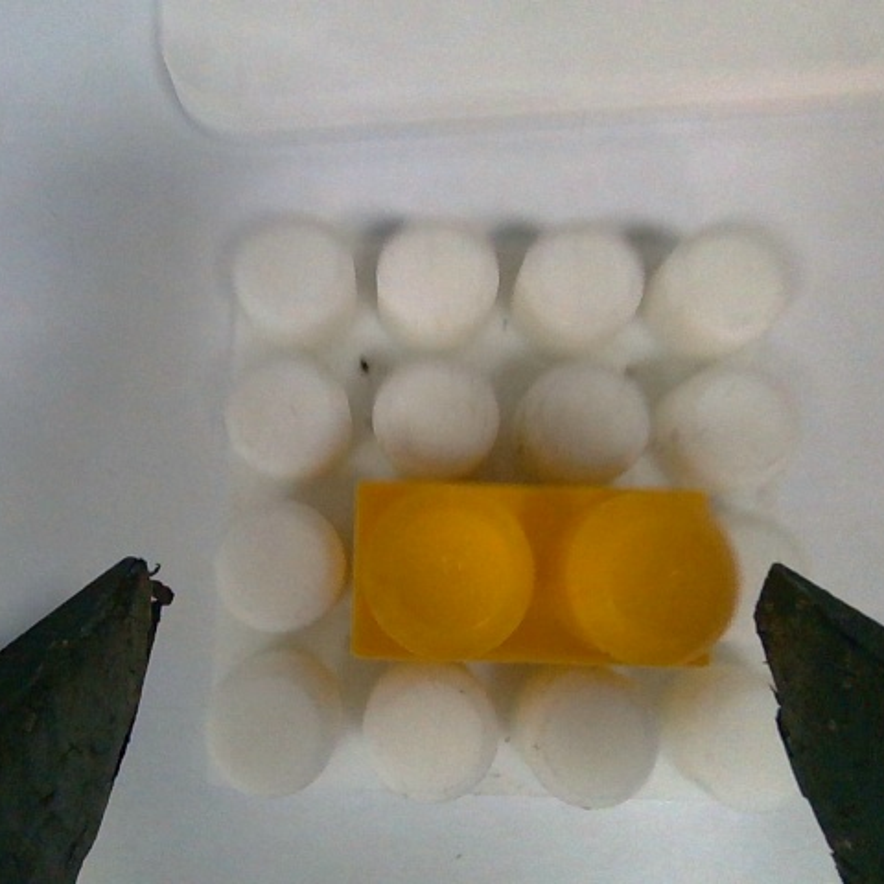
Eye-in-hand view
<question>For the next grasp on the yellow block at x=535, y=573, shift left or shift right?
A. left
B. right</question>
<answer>B. right</answer>
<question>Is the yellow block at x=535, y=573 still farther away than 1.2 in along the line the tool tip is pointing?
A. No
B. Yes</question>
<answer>A. No</answer>
